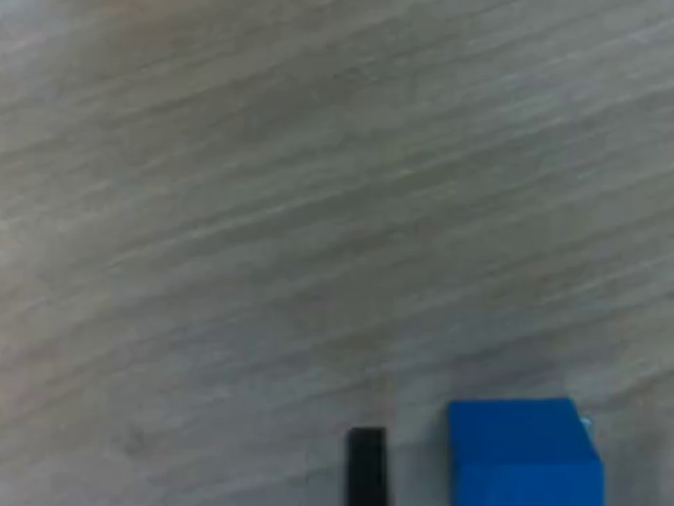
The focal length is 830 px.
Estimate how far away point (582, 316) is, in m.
0.168
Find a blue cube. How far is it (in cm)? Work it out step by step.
Pixel: (519, 452)
Edges: (453, 452), (595, 452)
Size in the image = 595 - 453 = 142 px
Physical size ≈ 2.5 cm
Distance from the camera = focal length × physical size / size in the image = 830 × 2.5 / 142 = 14.6 cm
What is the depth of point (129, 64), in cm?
16.0
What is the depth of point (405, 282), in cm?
16.8
